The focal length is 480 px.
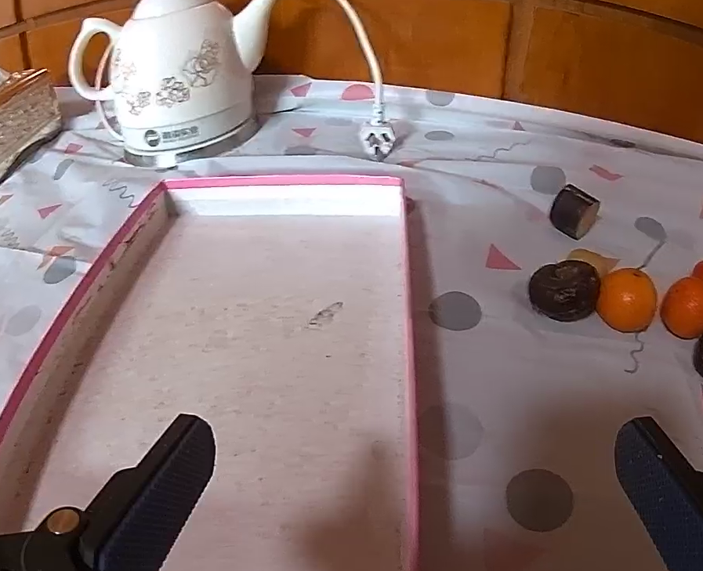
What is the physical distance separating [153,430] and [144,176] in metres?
0.289

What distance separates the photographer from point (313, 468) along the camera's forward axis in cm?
19.2

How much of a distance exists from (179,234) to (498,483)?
0.871 ft

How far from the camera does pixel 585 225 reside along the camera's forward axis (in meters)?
0.324

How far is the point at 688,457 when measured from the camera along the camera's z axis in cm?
18.3

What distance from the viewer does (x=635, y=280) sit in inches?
9.72

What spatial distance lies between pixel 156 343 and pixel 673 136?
1.851 ft

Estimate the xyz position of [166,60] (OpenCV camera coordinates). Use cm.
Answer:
(-17.2, -19.8, 37.8)

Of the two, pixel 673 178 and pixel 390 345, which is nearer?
pixel 390 345

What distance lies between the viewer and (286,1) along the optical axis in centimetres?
48.1

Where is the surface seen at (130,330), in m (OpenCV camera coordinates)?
(-0.129, 0.026, 0.258)

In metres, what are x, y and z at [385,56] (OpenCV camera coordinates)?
(0.033, -0.258, 0.500)

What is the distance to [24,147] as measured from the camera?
1.602 feet

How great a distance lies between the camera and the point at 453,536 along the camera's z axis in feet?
0.547

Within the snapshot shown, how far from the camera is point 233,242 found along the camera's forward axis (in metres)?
0.321

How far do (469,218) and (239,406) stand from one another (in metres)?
0.211

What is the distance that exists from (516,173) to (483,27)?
0.653ft

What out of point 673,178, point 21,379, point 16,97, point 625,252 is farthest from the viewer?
point 16,97

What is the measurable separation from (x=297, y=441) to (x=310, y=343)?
0.060 m

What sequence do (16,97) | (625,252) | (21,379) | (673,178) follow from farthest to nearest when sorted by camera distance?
(16,97), (673,178), (625,252), (21,379)

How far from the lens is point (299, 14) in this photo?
0.488 metres

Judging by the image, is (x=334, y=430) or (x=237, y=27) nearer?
(x=334, y=430)

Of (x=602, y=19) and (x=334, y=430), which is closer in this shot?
(x=334, y=430)
